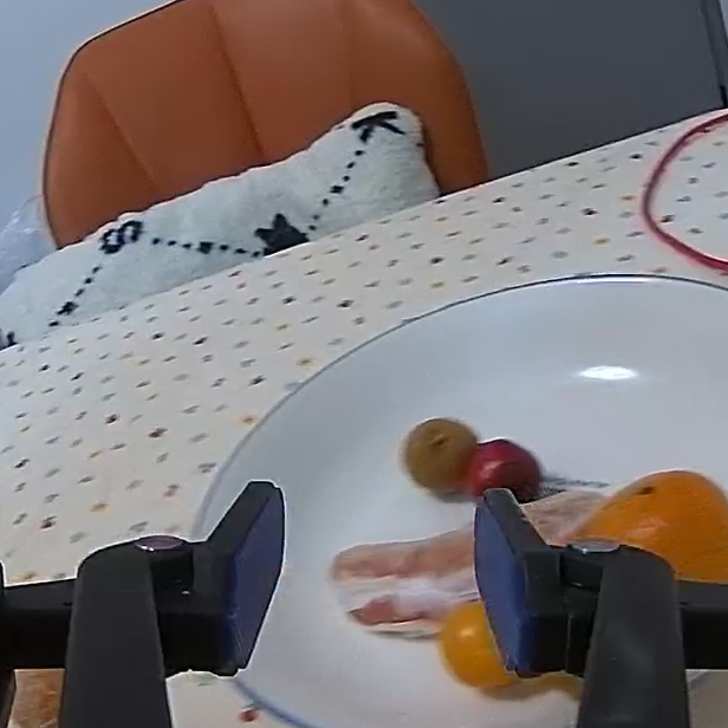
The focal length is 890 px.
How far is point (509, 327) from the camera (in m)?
0.340
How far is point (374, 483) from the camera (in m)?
0.318
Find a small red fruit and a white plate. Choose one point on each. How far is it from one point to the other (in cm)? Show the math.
Small red fruit: at (498, 466), depth ≈ 27.8 cm
White plate: at (622, 381), depth ≈ 31.2 cm
Difference in the image plane ≈ 5.6 cm
Depth difference = 31.2 - 27.8 = 3.4 cm
Distance = sqrt(difference in the image plane^2 + depth difference^2) = sqrt(5.6^2 + 3.4^2) = 6.6 cm
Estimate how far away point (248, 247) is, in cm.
88.1
